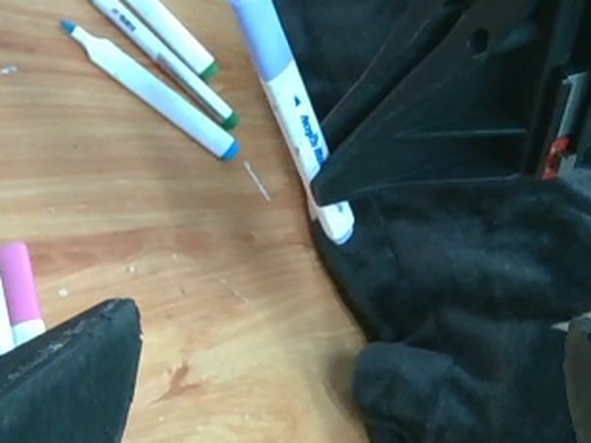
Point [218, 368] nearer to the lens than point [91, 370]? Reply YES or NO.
NO

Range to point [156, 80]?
38.2 cm

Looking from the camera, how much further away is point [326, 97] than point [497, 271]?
10.3 cm

